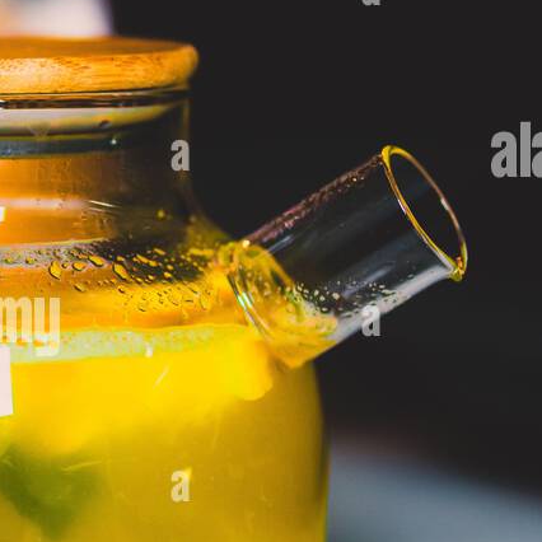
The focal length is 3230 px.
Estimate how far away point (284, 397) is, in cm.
68.7
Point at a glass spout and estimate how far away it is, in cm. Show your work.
Location: (346, 255)
Endpoints: (247, 314), (445, 199)
Size in pixels = sqrt((445 - 247)^2 + (314 - 199)^2) = 229 px
True size ≈ 4.9 cm
Distance from the camera = focal length * true size / size in pixels = 3230 * 4.9 / 229 = 69.1 cm
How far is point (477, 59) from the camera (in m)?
0.808
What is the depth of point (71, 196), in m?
0.683
